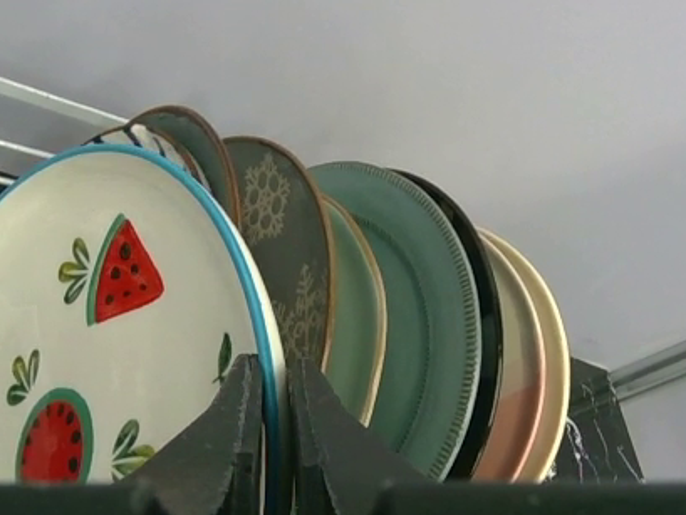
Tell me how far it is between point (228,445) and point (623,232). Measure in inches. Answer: Roughly 20.8 inches in a straight line.
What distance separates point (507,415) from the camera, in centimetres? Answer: It's roughly 33.2 centimetres from the lens.
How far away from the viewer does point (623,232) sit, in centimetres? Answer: Roughly 55.8 centimetres from the viewpoint.
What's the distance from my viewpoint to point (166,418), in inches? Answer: Its depth is about 6.6 inches.
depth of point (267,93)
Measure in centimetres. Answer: Estimated at 39.8 centimetres.
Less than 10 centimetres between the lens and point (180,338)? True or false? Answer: False.
